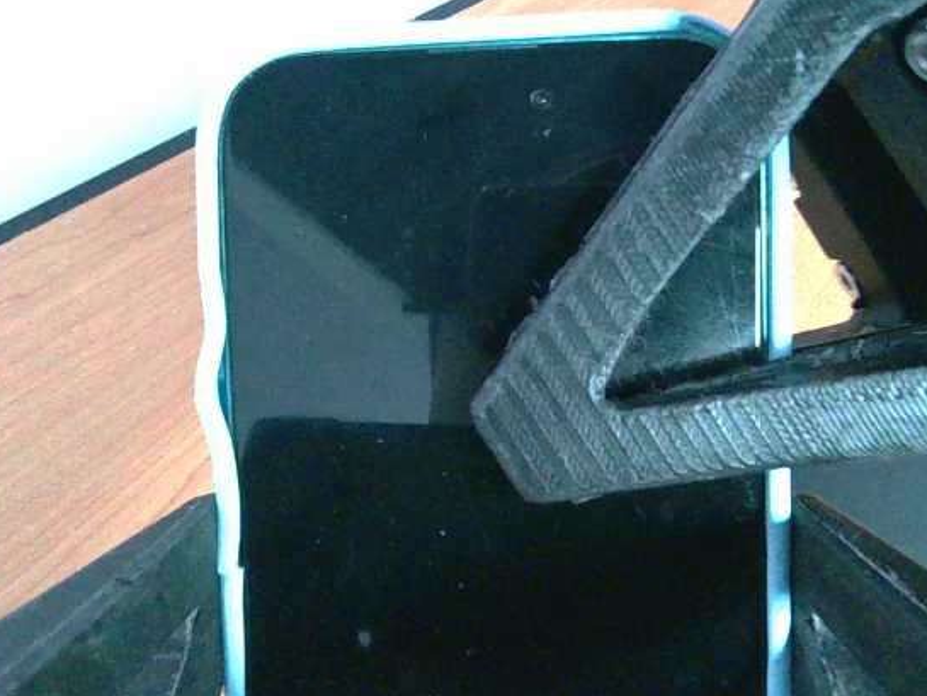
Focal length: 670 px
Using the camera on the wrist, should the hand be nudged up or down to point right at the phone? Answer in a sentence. Aiming the end effector at the phone requires, in the camera image, a move up.
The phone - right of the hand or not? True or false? False.
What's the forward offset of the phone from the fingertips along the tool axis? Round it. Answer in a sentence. Moving straight along its axis, the tool tip reaches the level of the phone after 1 centimeter.
